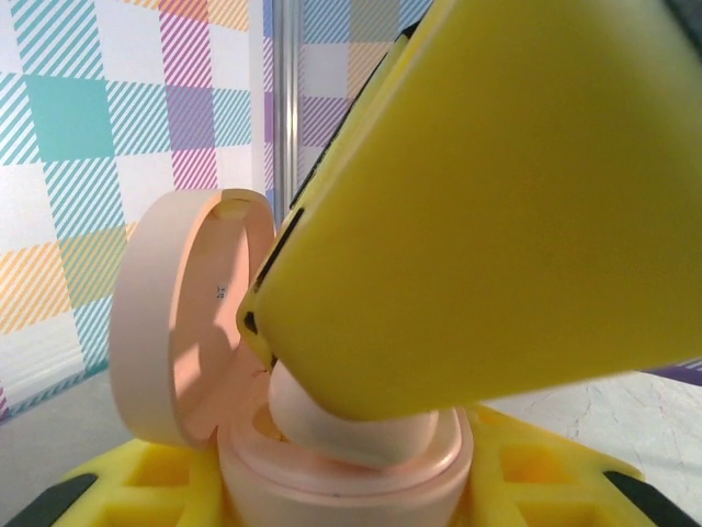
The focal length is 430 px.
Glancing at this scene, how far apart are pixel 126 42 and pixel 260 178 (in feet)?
1.055

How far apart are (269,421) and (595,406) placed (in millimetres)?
557

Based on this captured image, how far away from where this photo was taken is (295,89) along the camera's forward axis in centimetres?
78.3

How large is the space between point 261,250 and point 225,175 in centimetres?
66.6

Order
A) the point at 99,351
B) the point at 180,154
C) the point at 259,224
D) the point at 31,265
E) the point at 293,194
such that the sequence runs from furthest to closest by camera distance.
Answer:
1. the point at 293,194
2. the point at 180,154
3. the point at 99,351
4. the point at 31,265
5. the point at 259,224

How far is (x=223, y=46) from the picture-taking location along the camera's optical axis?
0.657 metres

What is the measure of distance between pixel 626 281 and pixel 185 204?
0.175ft

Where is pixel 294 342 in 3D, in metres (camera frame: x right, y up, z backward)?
(-0.004, -0.007, -0.038)

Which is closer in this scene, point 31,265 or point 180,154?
point 31,265

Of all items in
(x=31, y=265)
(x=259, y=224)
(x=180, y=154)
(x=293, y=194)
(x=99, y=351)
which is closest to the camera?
(x=259, y=224)

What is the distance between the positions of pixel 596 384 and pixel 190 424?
614mm

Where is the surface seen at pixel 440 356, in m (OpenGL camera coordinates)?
(0.008, -0.007, -0.034)

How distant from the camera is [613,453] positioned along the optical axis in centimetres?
43.7

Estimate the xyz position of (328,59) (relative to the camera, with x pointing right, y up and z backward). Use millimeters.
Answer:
(-28, 359, -751)

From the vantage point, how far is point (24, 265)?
466 millimetres

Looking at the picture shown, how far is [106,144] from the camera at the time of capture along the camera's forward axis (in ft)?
1.721

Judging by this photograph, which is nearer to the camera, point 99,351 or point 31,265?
point 31,265

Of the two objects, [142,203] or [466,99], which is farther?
[142,203]

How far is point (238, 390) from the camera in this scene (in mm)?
80

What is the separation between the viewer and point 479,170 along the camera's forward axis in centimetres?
3.1

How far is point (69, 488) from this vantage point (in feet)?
0.190

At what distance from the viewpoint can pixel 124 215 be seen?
0.565 meters
